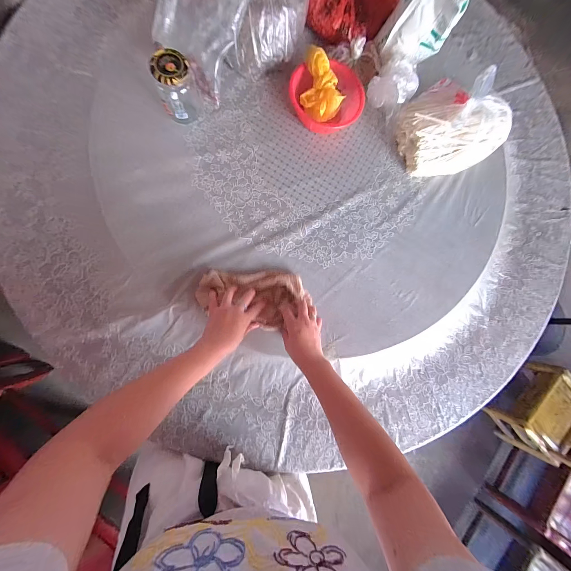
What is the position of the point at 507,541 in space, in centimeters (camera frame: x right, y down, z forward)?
(106.8, 123.3, 122.4)

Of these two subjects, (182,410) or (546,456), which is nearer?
(182,410)

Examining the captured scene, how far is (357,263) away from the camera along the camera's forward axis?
619mm

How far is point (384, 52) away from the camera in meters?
0.637

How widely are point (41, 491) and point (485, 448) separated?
191.1cm

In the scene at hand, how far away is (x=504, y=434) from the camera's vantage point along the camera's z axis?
4.439ft

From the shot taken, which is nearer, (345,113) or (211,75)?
(211,75)

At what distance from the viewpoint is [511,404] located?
129.4 centimetres

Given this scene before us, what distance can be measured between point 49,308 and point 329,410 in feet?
2.038

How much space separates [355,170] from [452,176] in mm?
269

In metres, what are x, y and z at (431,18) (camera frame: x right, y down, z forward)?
(0.315, -0.575, 0.548)

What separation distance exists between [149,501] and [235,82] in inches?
36.66

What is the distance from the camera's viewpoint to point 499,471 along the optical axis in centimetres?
136.9

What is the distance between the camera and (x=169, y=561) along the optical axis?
0.210m

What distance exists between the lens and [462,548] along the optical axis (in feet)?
0.881

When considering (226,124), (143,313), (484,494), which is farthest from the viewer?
(484,494)

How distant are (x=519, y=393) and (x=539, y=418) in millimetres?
116

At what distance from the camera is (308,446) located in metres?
0.591

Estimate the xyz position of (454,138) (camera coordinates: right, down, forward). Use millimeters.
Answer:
(410, -356, 615)

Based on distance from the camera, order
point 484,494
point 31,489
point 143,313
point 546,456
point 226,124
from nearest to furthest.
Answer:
point 31,489 → point 143,313 → point 226,124 → point 546,456 → point 484,494

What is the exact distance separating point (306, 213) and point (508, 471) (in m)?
1.776

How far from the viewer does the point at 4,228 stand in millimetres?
556

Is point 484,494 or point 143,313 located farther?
point 484,494
